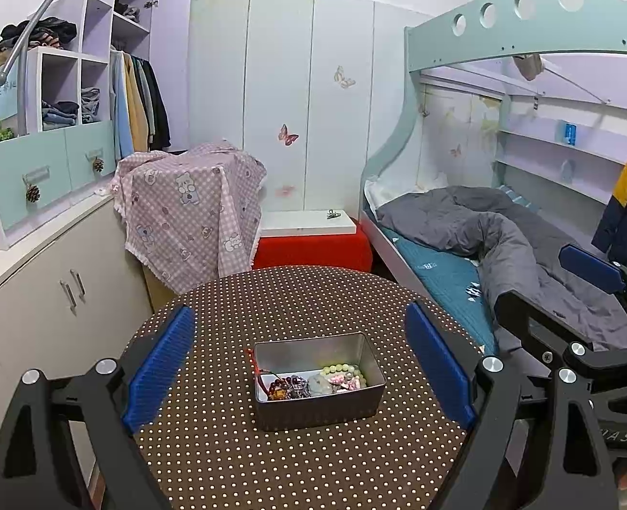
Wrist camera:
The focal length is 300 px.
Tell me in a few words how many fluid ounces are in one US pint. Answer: 16 fluid ounces
quick check: the pink checked cloth at (189,221) or the grey metal tin at (318,409) closer to cam? Answer: the grey metal tin
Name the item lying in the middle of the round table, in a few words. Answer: An open tin of beaded jewelry
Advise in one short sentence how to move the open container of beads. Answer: Grip it by its sides and keep it level so the beads don't spill.
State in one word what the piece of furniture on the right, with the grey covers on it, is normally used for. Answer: Sleeping
